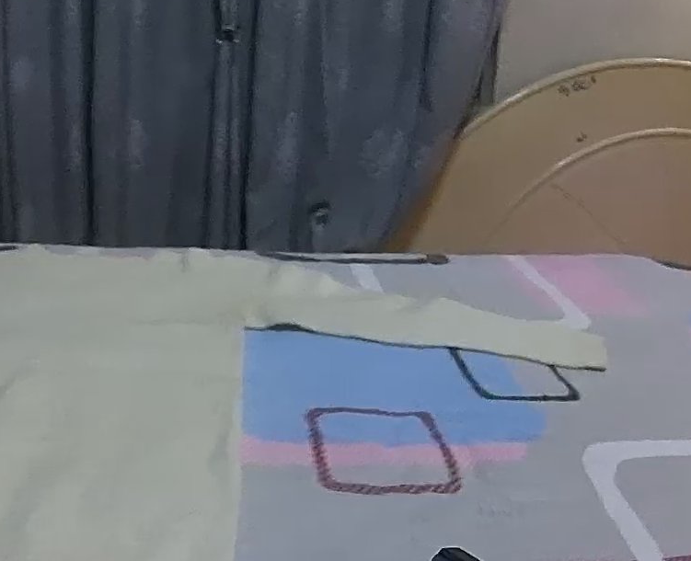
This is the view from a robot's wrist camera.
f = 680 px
please estimate depth for the spot at (115, 60) About 5.0 feet
Camera-to-spot at (64, 446) range? About 1.6 feet
For this image, determine the depth of the spot at (429, 377). About 2.2 feet
What is the distance between the spot at (115, 60) and the spot at (153, 509), measured point to point? About 4.5 feet
In this photo, does the spot at (153, 509) lie less than 4 feet from the point the shot was taken from? Yes
Could you check if the spot at (178, 236) is closer to the camera than 12 feet? Yes
Along the viewing direction, how far away is the spot at (639, 24)? About 5.6 feet
